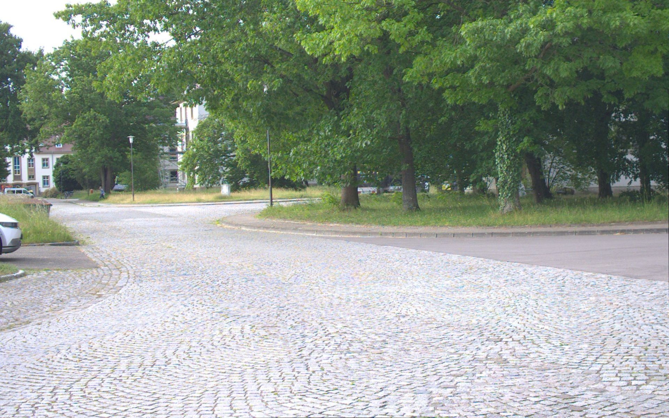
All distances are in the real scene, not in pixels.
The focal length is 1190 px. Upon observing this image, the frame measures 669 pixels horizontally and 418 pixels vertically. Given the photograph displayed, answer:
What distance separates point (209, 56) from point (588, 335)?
102ft

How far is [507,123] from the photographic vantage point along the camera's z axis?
32.7 metres

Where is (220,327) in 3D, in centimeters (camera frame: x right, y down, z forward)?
(-115, 125, 1225)

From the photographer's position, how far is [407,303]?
46.2ft

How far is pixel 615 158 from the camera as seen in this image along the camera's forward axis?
37.3m

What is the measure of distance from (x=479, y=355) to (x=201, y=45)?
101 feet

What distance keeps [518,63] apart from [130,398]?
2093cm

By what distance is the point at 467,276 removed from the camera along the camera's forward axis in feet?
57.3

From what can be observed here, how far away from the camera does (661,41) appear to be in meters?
28.3

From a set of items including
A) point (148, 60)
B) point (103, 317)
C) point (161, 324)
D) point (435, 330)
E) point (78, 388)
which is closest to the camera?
point (78, 388)

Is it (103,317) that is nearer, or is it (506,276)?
(103,317)

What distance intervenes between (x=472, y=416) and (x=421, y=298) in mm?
7299

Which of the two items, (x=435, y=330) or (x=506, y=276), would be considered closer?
(x=435, y=330)

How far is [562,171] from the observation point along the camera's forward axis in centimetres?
5236

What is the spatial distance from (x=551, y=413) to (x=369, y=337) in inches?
144

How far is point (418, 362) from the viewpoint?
31.4ft

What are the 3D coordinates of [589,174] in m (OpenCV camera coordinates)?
(9.69, -1.12, 44.91)

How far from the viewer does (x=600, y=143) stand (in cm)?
3927

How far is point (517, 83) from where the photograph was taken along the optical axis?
29996 millimetres

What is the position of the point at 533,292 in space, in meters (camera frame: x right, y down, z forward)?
(2.50, 1.09, 14.84)

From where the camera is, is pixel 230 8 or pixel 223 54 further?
pixel 223 54

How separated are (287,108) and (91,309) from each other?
28.9 m

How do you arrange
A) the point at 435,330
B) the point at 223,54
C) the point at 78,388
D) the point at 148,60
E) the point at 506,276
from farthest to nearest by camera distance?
the point at 148,60
the point at 223,54
the point at 506,276
the point at 435,330
the point at 78,388
